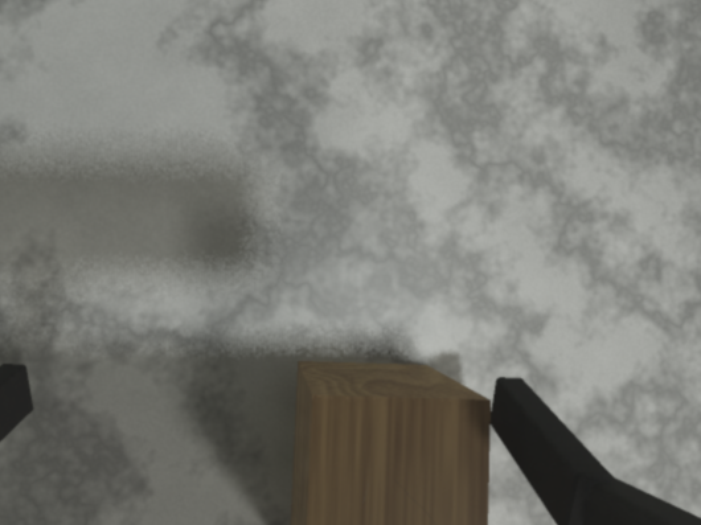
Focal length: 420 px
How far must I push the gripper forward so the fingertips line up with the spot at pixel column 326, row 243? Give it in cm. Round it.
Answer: 2 cm
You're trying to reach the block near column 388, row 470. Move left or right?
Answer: Right
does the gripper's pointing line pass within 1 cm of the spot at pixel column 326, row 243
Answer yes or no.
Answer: No
